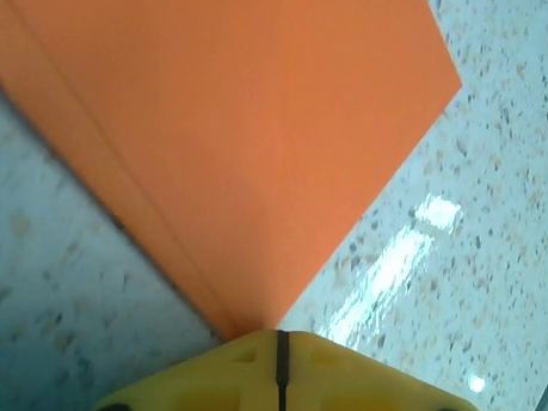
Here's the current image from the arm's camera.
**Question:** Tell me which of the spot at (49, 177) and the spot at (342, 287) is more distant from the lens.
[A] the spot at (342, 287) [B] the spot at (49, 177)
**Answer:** A

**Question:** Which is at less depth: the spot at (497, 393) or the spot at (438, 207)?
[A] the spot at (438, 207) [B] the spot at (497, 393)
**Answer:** A

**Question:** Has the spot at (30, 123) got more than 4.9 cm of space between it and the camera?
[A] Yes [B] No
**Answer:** A

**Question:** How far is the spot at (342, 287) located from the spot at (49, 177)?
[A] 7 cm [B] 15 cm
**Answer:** A

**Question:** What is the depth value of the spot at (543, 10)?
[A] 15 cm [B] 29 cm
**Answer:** A

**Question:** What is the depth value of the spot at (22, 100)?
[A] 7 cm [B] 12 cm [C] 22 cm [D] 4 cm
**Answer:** A

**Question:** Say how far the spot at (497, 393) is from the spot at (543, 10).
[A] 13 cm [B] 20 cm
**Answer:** A

